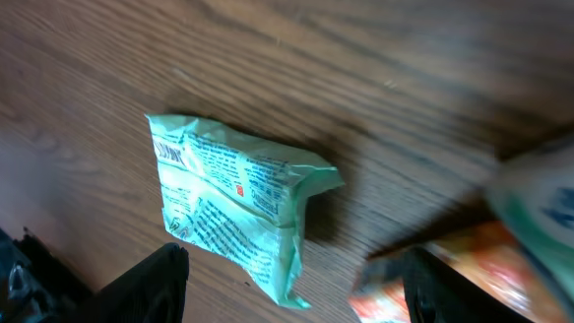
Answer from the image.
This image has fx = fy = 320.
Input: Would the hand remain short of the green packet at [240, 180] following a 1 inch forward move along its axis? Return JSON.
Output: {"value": true}
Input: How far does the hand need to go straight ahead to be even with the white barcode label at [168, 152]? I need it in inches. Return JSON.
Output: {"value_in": 3.3}
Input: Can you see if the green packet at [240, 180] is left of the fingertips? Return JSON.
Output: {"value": true}
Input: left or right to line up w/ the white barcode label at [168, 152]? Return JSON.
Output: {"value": "left"}
